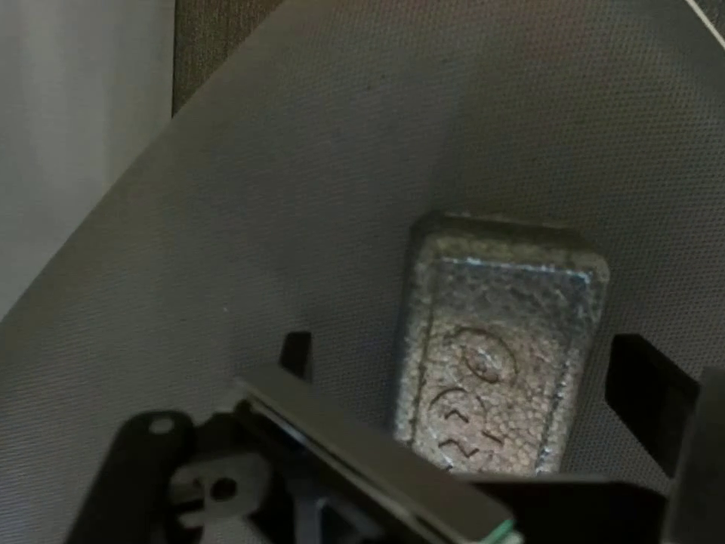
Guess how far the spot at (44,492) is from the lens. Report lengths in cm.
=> 20.9 cm
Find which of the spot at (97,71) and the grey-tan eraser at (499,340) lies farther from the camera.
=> The spot at (97,71)
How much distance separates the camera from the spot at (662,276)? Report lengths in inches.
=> 6.9 in
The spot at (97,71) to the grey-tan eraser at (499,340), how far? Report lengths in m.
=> 0.652 m
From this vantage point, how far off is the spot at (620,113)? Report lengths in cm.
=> 16.7 cm
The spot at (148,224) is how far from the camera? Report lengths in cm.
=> 18.4 cm
